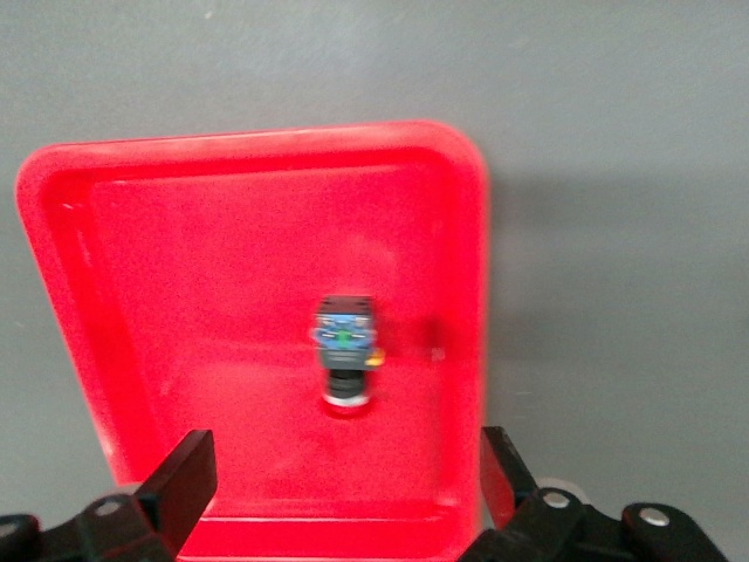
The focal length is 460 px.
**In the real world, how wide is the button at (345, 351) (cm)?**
3.6 centimetres

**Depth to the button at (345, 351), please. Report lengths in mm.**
281 millimetres

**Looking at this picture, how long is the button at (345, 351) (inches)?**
2.9 inches

